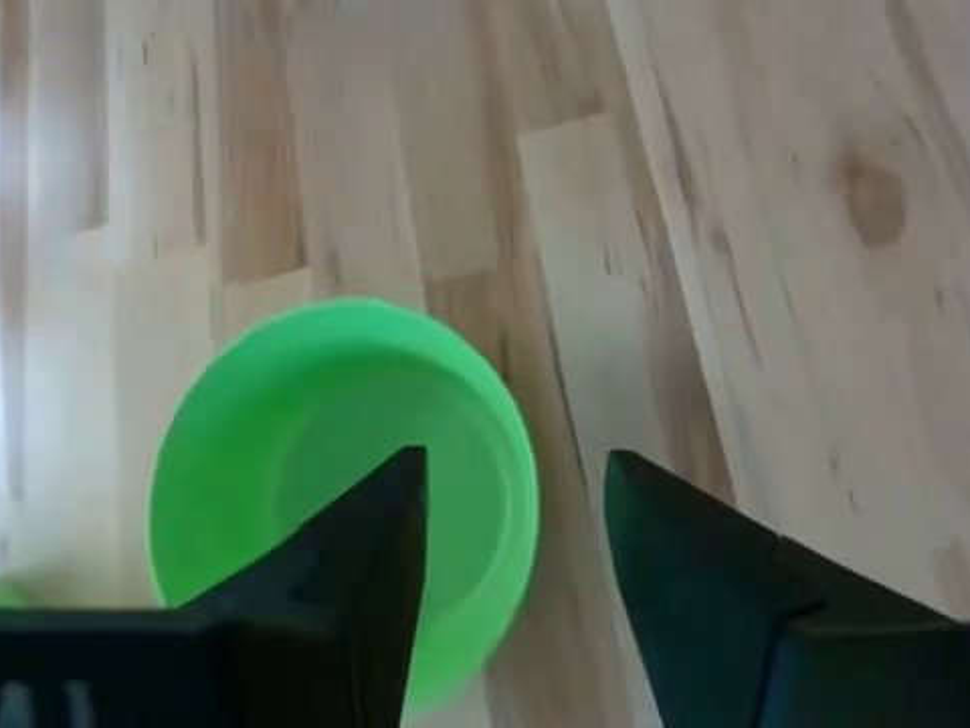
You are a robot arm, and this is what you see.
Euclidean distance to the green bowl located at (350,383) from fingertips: 140 millimeters
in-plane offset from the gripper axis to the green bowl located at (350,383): left by 54 millimeters; down by 31 millimeters
